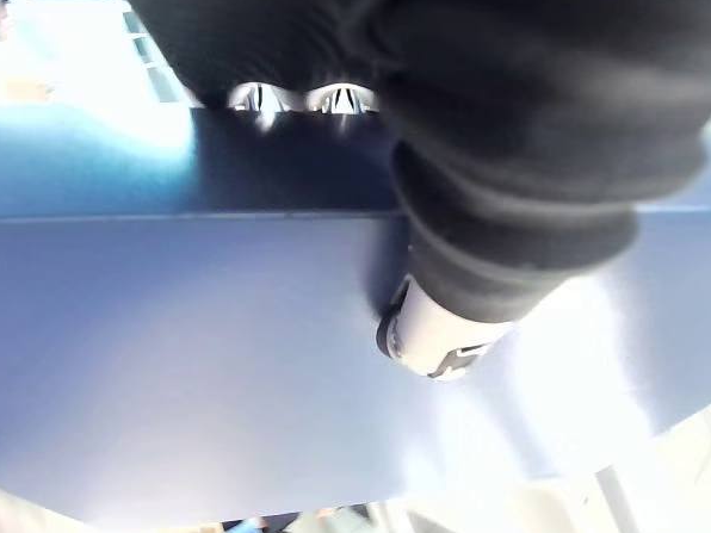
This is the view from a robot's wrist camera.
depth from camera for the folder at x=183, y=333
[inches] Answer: 3.5 in
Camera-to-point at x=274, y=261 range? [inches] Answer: 3.0 in
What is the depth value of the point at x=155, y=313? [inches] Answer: 3.2 in
